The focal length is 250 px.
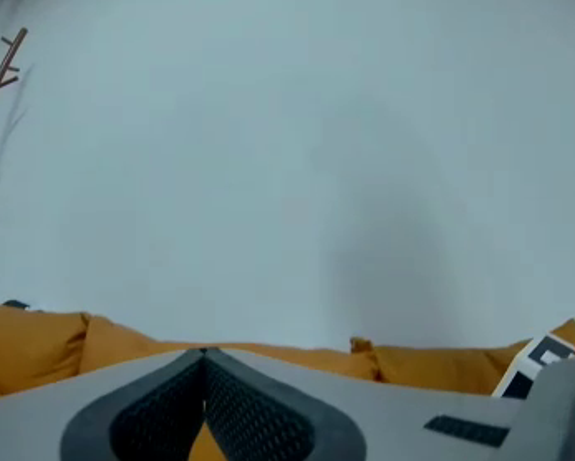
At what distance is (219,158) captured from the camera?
0.549m

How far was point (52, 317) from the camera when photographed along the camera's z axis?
338 millimetres

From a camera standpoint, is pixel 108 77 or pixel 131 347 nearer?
pixel 131 347

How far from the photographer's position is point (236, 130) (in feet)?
1.836

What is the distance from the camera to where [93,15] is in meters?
0.601

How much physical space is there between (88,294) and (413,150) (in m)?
0.868

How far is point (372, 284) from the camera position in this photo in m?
0.533

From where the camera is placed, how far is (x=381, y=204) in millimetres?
553

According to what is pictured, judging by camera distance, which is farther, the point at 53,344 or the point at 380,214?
the point at 380,214

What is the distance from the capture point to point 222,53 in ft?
1.924

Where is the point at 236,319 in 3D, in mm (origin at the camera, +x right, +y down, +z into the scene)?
(-101, 190, 510)

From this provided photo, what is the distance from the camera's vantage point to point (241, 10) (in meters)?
0.608

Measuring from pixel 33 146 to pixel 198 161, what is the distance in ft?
2.109

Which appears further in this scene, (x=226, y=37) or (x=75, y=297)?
(x=226, y=37)

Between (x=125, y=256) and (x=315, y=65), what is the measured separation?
0.680 m

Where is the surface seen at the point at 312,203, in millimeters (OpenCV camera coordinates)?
(53, -57, 547)

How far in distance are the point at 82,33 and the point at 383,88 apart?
42.55 inches

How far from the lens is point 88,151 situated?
1.762 ft

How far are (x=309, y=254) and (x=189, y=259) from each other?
0.258m

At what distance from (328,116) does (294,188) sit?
0.192 meters

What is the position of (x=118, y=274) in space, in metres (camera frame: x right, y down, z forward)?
(-0.401, 0.113, 0.506)
